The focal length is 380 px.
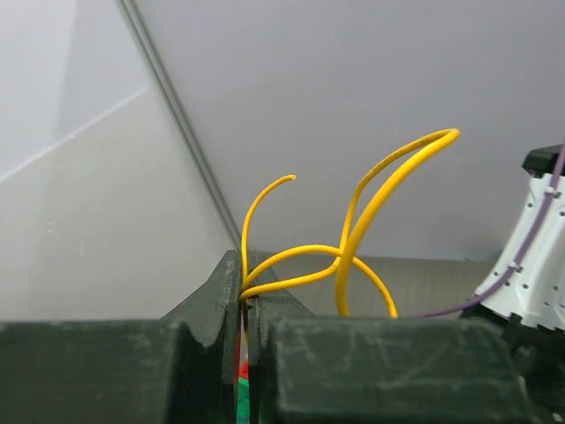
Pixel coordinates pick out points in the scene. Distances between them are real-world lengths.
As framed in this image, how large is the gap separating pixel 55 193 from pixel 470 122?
0.820 meters

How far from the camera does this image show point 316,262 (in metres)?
1.080

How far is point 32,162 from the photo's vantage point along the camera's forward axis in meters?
0.661

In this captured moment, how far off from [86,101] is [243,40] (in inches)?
14.12

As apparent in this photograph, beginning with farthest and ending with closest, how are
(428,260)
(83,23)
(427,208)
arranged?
(428,260), (427,208), (83,23)

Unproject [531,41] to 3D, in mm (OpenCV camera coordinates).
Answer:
(410, -283, 668)

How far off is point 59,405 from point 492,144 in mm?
886

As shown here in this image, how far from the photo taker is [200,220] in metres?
1.084

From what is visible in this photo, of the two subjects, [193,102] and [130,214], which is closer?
[130,214]

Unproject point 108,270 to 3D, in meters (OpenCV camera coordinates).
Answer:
(-0.380, 0.128, 0.797)

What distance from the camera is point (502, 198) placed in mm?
850

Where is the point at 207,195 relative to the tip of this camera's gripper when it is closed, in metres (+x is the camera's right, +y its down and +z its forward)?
(-0.208, -0.067, 0.974)

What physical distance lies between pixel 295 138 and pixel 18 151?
58.3 centimetres

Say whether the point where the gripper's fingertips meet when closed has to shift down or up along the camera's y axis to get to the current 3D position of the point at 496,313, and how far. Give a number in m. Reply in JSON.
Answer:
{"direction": "down", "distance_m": 0.106}

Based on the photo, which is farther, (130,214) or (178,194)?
(178,194)

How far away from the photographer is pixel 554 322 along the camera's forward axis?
57.3cm

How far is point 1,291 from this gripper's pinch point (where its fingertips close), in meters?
0.662

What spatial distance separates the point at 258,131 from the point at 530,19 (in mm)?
562

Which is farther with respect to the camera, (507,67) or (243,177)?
(243,177)

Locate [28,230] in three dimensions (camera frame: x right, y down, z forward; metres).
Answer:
(-0.462, 0.033, 0.651)

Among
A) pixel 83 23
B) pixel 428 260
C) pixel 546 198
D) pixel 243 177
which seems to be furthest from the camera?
pixel 243 177

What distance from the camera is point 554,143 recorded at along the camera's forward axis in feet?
2.458

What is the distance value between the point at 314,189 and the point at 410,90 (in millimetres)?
336

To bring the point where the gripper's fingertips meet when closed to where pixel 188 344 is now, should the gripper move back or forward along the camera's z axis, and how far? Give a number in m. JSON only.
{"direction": "back", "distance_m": 0.109}

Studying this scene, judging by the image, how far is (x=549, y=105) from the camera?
0.717 m

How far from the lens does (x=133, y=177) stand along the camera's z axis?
34.42 inches

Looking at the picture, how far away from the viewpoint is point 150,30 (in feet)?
2.904
